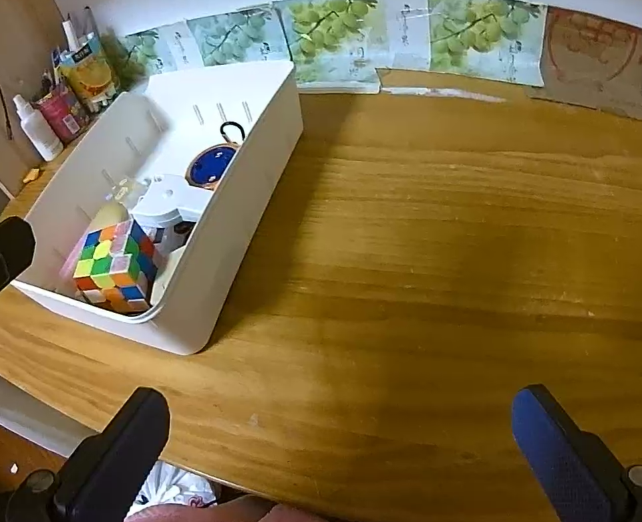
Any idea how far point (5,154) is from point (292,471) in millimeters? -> 673 mm
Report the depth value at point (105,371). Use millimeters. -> 348 mm
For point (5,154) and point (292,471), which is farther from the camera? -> point (5,154)
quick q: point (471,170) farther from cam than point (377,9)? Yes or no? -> no
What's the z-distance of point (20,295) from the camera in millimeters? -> 434 mm
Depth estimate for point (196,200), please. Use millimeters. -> 378 mm
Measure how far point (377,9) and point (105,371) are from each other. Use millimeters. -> 554 mm
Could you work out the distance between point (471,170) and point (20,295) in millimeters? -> 569 mm
